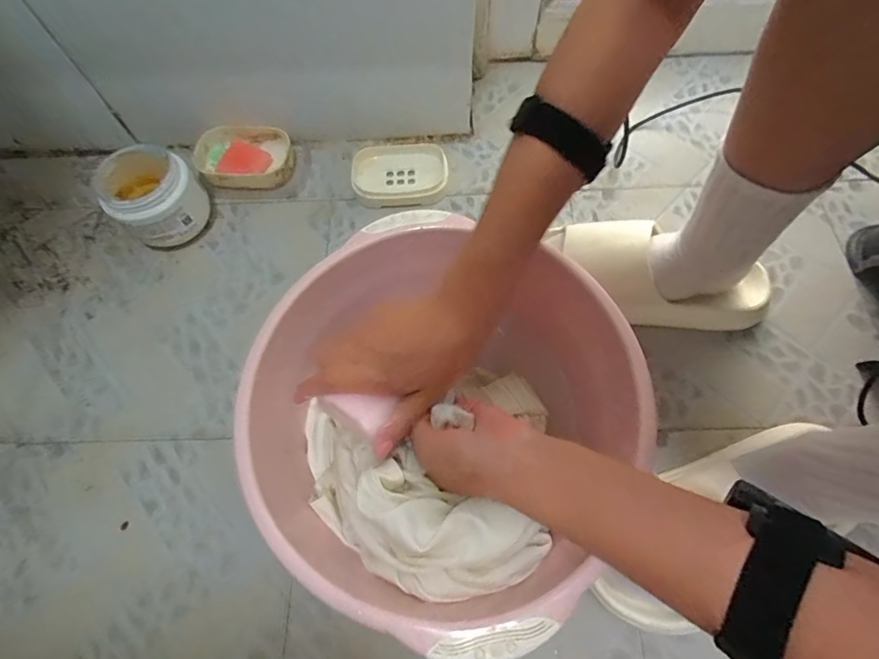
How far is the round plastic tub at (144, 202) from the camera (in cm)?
53.4
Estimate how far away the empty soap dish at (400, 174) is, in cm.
57.9
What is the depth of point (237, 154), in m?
0.572
